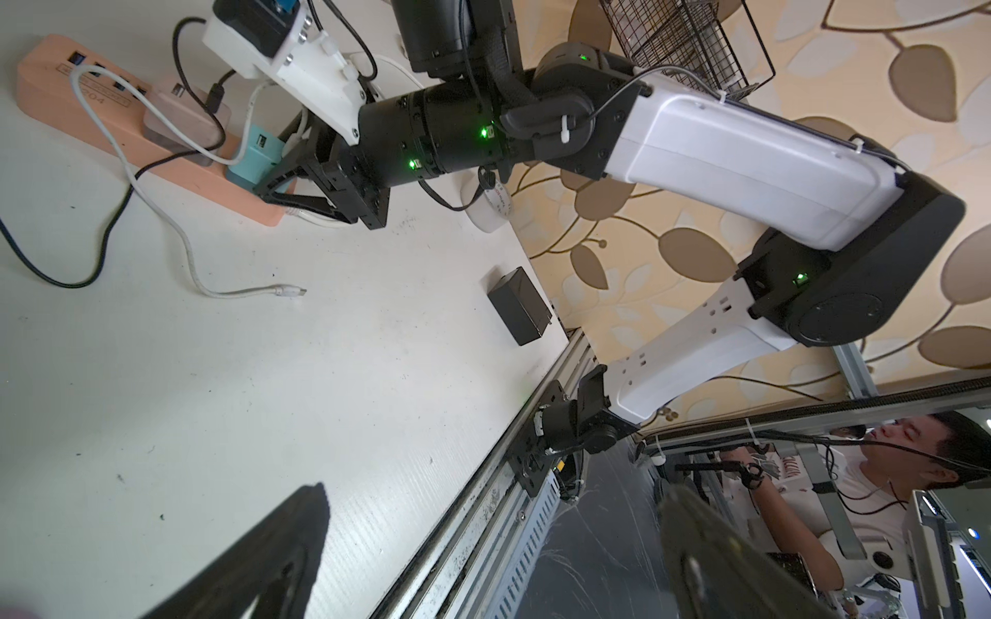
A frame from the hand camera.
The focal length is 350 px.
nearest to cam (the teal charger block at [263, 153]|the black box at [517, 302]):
teal charger block
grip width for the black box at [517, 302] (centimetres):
7
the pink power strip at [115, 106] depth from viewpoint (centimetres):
24
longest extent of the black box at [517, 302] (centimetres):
11
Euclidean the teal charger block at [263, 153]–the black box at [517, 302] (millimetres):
360
